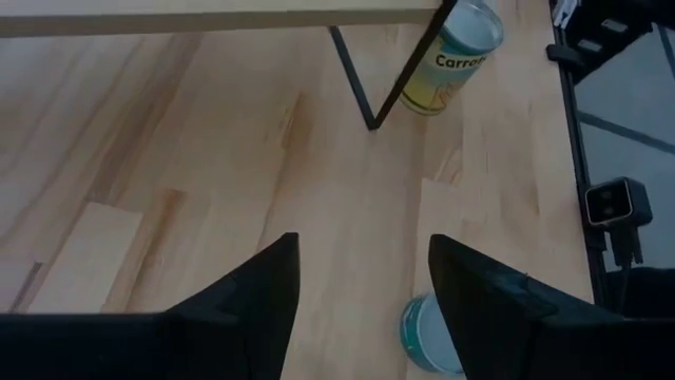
Question: my fingertips and the teal can located at column 427, row 336, less than 30 centimetres apart? Write 1 for yes and 0 for no.
Answer: 1

